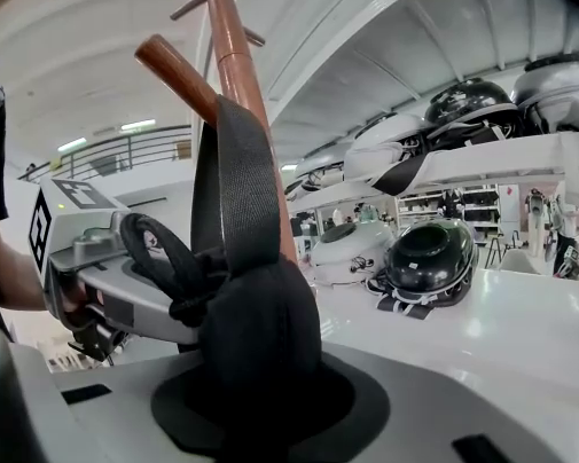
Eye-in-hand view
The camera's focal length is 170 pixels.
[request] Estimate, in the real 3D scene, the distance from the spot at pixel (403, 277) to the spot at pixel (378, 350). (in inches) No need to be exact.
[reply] 10 inches
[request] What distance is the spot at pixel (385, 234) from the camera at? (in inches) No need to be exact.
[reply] 33 inches
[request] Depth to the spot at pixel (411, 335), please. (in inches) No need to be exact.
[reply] 15 inches
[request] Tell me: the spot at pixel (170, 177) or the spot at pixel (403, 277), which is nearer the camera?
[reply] The spot at pixel (403, 277)
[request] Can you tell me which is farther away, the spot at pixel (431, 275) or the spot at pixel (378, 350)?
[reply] The spot at pixel (431, 275)
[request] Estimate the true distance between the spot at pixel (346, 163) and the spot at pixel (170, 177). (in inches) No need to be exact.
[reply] 161 inches
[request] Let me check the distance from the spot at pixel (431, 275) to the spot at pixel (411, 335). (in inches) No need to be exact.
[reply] 8 inches
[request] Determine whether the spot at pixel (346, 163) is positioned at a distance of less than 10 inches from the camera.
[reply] No
